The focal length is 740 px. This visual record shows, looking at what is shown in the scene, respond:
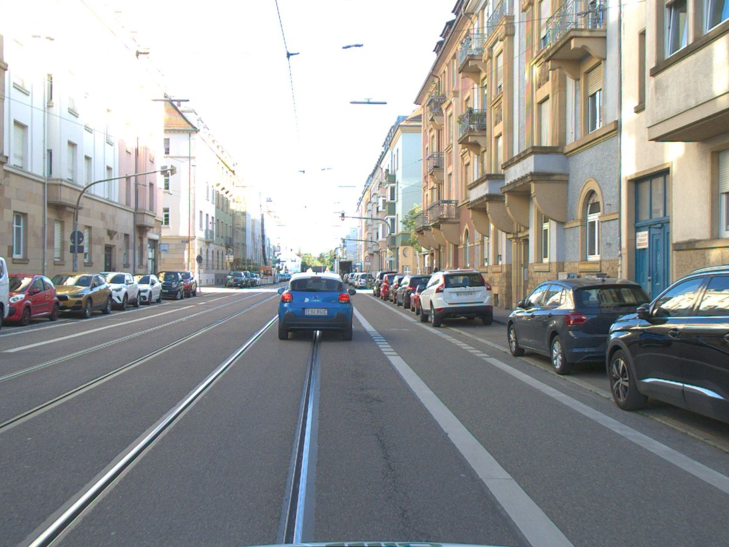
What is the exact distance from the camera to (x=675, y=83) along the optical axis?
45.4 feet

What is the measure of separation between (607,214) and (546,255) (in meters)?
5.78

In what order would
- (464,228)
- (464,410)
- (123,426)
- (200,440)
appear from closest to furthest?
(200,440), (123,426), (464,410), (464,228)

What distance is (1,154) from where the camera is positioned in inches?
1029

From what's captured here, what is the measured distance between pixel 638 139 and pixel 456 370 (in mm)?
9198

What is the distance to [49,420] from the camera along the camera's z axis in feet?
24.9

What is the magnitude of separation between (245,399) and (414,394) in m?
2.15

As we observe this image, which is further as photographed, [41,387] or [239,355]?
[239,355]

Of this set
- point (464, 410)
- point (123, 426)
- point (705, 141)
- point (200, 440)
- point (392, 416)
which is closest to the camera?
point (200, 440)

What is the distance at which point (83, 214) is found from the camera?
37.5 m

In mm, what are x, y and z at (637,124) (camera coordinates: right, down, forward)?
(6606, -3441, 18002)

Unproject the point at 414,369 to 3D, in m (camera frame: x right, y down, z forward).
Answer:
(0.81, 1.47, 11.84)

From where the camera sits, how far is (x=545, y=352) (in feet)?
41.6

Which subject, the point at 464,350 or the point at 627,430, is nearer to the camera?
the point at 627,430

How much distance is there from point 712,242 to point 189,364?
10.1 meters

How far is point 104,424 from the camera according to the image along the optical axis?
7.34 m

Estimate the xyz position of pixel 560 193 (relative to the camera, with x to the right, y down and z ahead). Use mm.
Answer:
(6080, -2387, 23013)

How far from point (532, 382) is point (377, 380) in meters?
2.29

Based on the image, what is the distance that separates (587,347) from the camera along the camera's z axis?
11.3 metres

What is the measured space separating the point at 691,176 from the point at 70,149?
28.4 meters

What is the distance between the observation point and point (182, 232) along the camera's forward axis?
7083 centimetres

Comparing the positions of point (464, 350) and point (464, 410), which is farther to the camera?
point (464, 350)

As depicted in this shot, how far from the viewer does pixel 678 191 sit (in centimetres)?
1599
